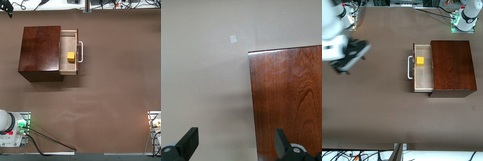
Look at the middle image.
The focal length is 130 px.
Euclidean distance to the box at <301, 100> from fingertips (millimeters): 251
